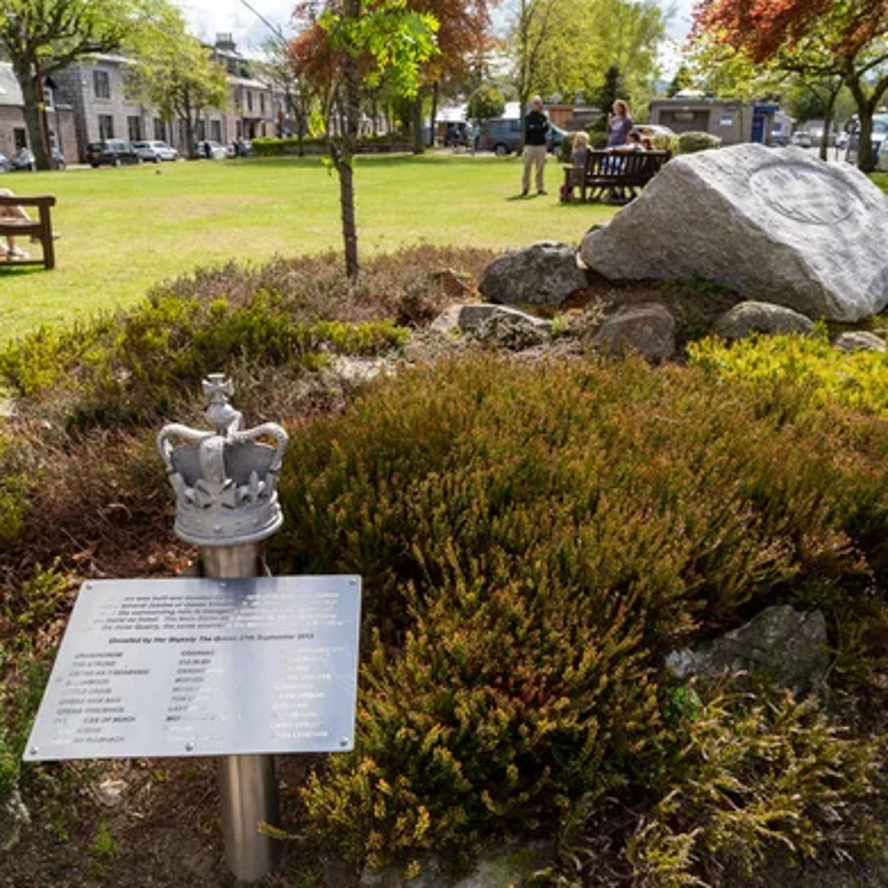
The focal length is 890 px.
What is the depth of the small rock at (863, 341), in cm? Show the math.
Edges: (834, 342), (886, 343)
Real span ≈ 34.1 cm
Apparent span = √((886 − 834)² + (343 − 342)²) = 52 px
Distance from the camera = focal length × real span ÷ apparent span = 890 × 34.1 ÷ 52 = 583.6 cm
